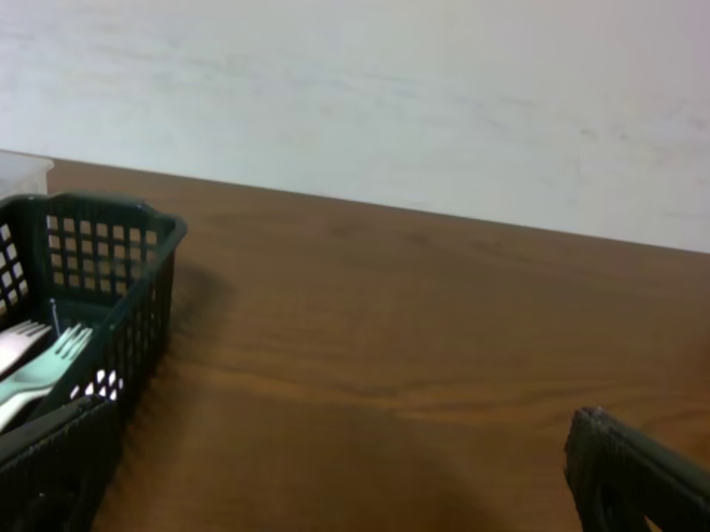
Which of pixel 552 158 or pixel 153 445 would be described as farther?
pixel 552 158

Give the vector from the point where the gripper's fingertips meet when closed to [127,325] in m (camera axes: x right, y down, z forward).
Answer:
(-0.125, -0.001, 0.172)

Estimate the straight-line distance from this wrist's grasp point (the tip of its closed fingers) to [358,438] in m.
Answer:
0.225

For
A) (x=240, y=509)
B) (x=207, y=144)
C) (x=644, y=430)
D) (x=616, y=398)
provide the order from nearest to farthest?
(x=240, y=509) < (x=644, y=430) < (x=616, y=398) < (x=207, y=144)

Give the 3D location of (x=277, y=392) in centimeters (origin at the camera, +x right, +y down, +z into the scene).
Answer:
(-5.4, 8.7, 32.8)

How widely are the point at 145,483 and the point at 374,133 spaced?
445mm

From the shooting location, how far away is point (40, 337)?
321 millimetres

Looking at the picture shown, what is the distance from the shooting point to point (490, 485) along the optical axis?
0.960ft

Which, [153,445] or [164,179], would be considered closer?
[153,445]

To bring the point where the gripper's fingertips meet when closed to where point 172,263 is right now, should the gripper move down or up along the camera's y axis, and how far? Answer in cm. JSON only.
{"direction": "up", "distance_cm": 3.6}

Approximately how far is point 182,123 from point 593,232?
542mm

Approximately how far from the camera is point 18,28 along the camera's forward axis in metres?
0.517

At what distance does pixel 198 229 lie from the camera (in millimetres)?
498

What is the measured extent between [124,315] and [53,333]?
118 mm

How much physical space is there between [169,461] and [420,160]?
1.454 feet

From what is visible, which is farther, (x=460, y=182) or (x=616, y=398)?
(x=460, y=182)

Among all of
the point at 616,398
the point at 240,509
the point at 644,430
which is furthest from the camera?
the point at 616,398

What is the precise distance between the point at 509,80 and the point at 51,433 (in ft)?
1.864

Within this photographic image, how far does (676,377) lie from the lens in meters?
0.413

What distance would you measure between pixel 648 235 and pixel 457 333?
38.5 cm

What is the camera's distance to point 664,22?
0.513 meters

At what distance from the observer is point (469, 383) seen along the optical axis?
1.202 feet

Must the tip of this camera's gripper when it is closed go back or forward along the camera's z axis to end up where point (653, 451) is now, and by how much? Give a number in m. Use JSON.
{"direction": "back", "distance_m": 0.020}

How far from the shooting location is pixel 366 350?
1.243ft

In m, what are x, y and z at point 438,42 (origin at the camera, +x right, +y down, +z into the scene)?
(0.091, -0.244, 0.523)

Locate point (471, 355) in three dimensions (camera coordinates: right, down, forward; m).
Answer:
(0.094, 0.073, 0.394)

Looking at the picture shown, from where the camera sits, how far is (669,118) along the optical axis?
0.563 meters
